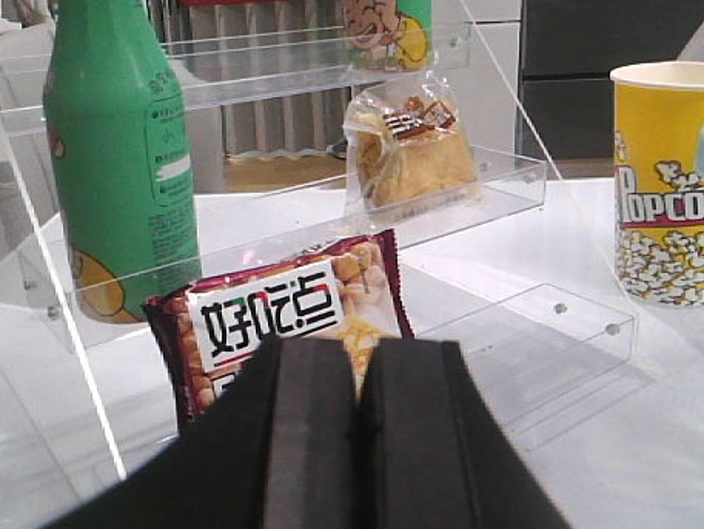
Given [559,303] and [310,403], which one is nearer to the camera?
[310,403]

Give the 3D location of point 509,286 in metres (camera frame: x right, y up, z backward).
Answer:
(0.135, -0.018, -0.650)

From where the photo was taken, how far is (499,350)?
1.793 ft

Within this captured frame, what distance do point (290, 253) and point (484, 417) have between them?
1.060 feet

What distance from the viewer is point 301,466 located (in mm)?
84

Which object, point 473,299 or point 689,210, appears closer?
point 689,210

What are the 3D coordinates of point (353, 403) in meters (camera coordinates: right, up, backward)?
(0.000, -0.018, -0.101)

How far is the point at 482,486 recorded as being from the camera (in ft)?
0.269

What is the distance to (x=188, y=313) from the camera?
1.148ft

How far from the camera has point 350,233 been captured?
435 mm

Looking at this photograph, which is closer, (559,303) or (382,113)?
(382,113)

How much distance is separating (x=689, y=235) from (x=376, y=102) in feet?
0.856

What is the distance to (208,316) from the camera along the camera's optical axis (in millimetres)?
354

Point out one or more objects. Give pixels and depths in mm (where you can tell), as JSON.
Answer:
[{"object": "bread", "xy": [410, 154], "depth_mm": 479}, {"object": "green bottle", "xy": [114, 116], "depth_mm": 347}, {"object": "maroon-edged cracker packet", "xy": [284, 324]}, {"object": "popcorn cup", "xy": [684, 178]}]

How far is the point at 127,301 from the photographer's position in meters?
0.377

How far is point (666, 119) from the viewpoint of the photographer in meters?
0.537

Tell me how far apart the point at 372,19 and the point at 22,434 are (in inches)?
13.99
